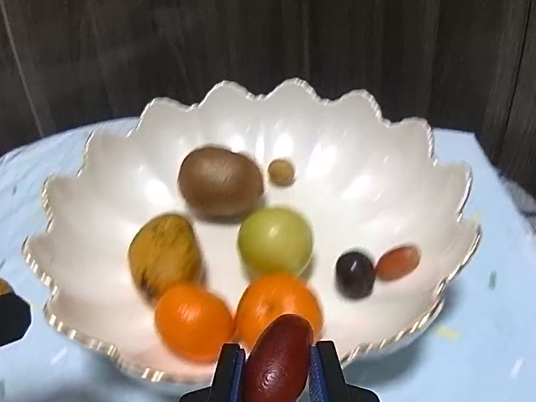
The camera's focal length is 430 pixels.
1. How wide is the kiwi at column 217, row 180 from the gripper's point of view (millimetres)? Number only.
61
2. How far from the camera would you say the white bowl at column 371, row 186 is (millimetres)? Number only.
323
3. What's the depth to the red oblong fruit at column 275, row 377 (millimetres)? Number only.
108
